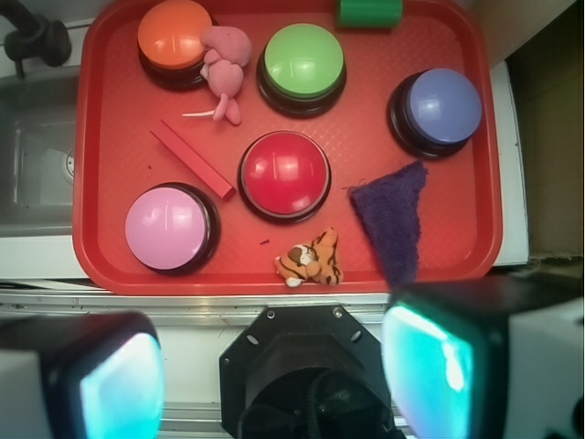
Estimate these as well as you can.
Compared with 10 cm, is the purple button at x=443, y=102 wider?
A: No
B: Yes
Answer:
A
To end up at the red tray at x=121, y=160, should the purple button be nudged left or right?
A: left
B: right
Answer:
A
